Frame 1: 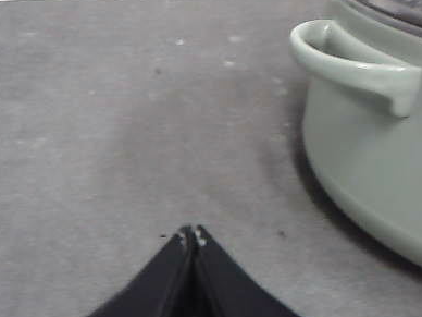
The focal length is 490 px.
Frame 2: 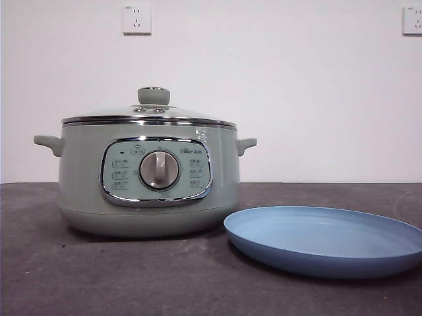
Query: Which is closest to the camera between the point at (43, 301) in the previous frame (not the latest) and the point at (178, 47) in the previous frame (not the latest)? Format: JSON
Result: {"result": "point at (43, 301) in the previous frame (not the latest)"}
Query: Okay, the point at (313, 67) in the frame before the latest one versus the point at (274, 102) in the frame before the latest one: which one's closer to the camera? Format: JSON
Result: {"result": "point at (313, 67) in the frame before the latest one"}
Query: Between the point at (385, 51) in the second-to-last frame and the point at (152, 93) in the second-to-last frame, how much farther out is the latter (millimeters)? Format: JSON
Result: {"result_mm": 236}
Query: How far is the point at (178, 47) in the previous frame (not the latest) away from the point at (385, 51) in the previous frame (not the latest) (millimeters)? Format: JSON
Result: {"result_mm": 362}
